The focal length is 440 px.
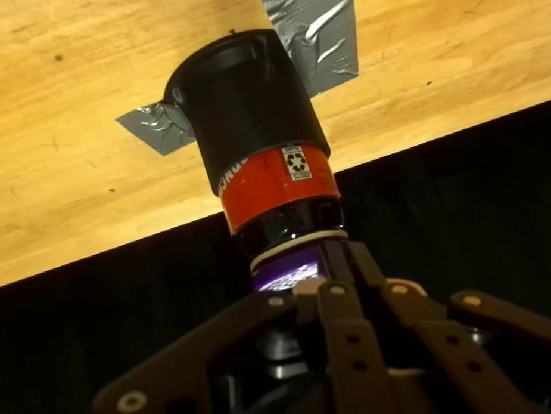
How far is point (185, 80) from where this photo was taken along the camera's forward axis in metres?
0.261

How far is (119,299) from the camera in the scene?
80.7 centimetres

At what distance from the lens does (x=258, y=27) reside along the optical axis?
25.3 centimetres

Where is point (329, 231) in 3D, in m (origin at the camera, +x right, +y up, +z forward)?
(0.029, -0.013, 0.240)

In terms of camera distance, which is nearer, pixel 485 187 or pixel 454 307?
pixel 454 307

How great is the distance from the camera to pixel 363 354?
9.2 cm

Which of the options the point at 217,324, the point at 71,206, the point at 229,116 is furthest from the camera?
the point at 71,206

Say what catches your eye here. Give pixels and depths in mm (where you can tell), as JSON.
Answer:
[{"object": "cup", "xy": [278, 182], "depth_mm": 238}, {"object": "pale rubber band", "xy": [292, 244]}]

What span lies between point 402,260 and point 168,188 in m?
0.515

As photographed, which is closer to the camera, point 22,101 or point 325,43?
point 22,101

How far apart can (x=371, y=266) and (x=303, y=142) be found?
12.1cm

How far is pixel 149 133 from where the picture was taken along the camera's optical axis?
31.6 cm

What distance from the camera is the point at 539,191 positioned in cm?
82.5

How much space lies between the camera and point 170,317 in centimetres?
79.5

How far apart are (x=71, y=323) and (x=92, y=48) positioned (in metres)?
0.701

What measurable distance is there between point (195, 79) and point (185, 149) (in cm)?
10.9

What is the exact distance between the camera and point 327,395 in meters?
0.081

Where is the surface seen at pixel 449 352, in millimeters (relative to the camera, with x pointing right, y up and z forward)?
(37, -31, 93)
